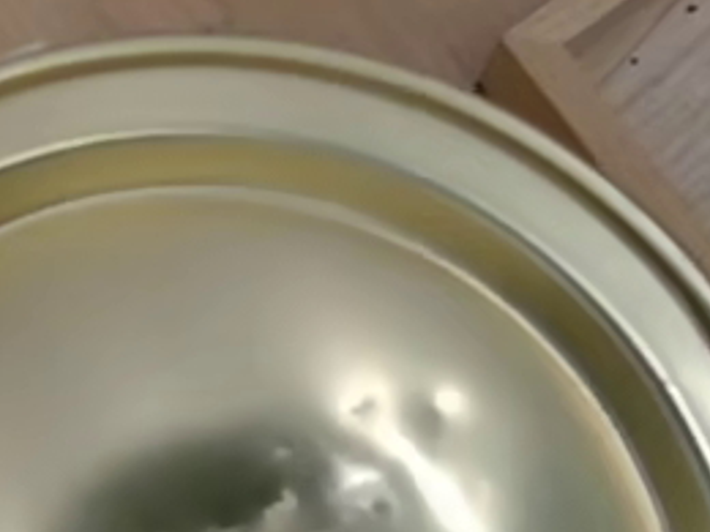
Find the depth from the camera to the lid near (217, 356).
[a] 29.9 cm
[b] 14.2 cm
b
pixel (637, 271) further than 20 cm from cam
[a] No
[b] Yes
a
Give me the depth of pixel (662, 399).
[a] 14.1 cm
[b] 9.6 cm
a
